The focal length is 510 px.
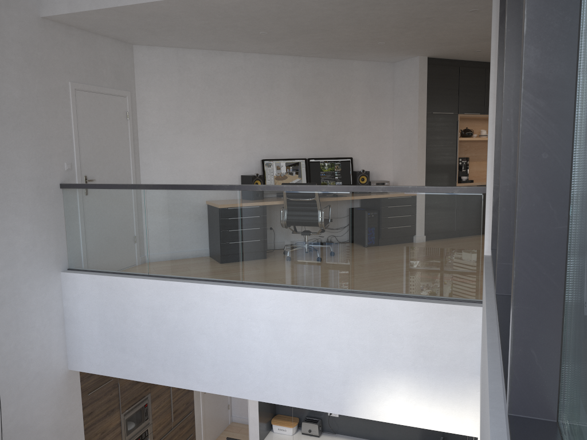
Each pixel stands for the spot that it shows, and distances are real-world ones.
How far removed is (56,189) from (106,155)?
2.76ft

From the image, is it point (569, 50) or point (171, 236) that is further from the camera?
point (171, 236)

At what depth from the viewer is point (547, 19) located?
1.24m

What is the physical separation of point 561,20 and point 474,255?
9.39ft

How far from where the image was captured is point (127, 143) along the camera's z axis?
20.1ft

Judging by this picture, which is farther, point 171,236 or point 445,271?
point 171,236

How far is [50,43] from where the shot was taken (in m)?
5.00

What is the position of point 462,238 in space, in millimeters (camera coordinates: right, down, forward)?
(1295, 143, 3901)

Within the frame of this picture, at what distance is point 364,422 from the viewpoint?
6.86m

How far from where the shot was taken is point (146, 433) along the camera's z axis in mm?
6667

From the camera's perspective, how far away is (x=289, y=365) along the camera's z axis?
4442 millimetres

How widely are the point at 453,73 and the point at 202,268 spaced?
5009 millimetres

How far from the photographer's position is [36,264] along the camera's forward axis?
4914 mm

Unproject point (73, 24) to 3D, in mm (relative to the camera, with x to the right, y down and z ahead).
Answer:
(-2240, -1989, 5180)

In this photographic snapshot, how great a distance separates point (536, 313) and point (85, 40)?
17.9 feet

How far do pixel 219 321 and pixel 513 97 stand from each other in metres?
3.19

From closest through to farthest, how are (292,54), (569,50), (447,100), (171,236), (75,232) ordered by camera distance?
1. (569,50)
2. (171,236)
3. (75,232)
4. (292,54)
5. (447,100)

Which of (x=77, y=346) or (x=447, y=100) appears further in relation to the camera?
(x=447, y=100)

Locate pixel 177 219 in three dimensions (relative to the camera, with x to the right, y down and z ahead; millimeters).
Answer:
(-1087, -3, 4760)

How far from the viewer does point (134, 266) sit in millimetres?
4997

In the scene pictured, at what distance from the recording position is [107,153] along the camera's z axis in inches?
229

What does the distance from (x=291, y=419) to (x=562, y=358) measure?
6362 millimetres

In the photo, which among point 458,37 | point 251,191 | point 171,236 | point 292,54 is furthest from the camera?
point 292,54
